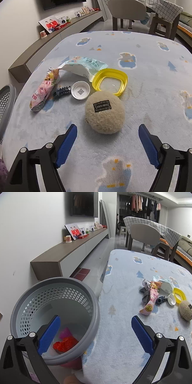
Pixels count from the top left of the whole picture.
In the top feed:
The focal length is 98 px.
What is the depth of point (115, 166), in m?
0.135
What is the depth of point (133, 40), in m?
0.348
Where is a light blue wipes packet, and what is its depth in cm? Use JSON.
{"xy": [85, 65], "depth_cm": 20.6}
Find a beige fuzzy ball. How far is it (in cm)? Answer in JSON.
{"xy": [104, 112], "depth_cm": 13.9}
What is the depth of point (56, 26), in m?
0.818
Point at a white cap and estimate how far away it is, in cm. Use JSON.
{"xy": [80, 90], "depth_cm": 20.8}
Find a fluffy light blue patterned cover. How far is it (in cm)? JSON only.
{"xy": [155, 89], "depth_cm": 20.9}
